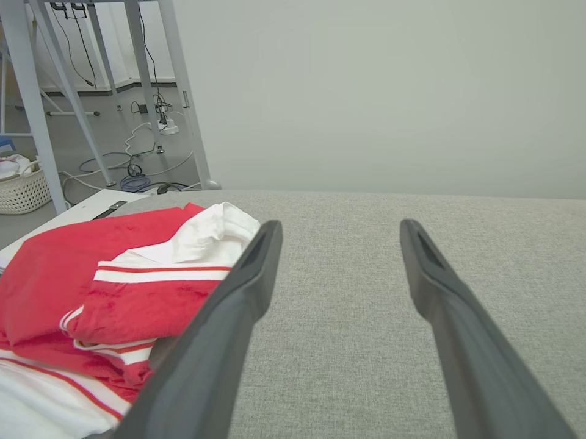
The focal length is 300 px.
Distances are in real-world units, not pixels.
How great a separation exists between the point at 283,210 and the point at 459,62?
1.441 ft

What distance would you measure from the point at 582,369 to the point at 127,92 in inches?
127.75

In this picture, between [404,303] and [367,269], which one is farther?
[367,269]

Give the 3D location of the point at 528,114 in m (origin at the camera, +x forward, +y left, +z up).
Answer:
(0.538, -0.474, 0.213)

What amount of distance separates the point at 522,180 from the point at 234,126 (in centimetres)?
66.5

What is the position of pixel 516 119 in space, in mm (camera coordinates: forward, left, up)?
(549, -456, 206)

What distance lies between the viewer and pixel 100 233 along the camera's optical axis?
0.306m

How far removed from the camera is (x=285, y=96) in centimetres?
60.8

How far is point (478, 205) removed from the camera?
0.402 m

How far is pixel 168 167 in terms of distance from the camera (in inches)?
57.05

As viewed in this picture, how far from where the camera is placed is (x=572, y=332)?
22.3 cm

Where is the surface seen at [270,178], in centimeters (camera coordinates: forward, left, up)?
(73.0, 5.3, 10.0)

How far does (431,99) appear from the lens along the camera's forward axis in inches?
22.00

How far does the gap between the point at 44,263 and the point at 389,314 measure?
0.297 m

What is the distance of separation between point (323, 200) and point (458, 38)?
1.299 feet

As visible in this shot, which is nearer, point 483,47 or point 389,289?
point 389,289

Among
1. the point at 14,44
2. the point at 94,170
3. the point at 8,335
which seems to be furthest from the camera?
the point at 94,170

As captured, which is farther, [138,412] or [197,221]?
[197,221]

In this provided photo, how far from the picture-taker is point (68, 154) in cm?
162.5

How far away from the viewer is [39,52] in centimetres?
224.1

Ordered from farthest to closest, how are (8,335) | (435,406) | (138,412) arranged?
(8,335) → (435,406) → (138,412)

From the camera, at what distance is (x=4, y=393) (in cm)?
21.0

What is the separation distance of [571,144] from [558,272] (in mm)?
473
